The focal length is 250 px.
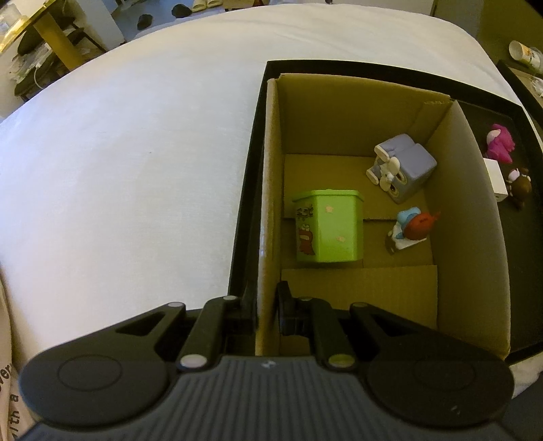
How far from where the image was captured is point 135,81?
340 mm

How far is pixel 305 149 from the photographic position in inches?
9.01

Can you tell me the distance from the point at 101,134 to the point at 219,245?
0.280m

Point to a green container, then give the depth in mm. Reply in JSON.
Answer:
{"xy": [327, 227], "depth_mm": 164}

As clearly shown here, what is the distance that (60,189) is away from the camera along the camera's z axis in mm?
293

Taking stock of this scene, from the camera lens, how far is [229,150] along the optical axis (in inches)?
10.36

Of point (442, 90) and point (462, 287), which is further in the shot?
point (442, 90)

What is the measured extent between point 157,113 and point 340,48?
28.7 cm

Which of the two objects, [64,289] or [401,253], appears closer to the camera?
[401,253]

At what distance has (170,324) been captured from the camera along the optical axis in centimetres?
7.6

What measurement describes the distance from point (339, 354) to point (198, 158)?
0.252 metres

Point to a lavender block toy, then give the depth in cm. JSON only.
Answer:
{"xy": [403, 166], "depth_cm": 17.7}

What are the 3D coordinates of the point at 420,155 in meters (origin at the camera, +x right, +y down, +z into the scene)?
(0.127, -0.061, 0.178)

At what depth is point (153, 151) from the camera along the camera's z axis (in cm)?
27.9

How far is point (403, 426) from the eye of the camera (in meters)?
0.034

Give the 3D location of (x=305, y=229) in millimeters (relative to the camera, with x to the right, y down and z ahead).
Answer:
(25, 0, 175)

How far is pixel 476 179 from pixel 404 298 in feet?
0.364

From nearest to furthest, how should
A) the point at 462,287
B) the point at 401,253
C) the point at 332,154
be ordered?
1. the point at 462,287
2. the point at 401,253
3. the point at 332,154

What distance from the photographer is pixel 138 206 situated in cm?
25.8

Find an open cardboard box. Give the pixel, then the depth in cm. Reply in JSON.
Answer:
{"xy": [471, 217], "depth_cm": 14.0}
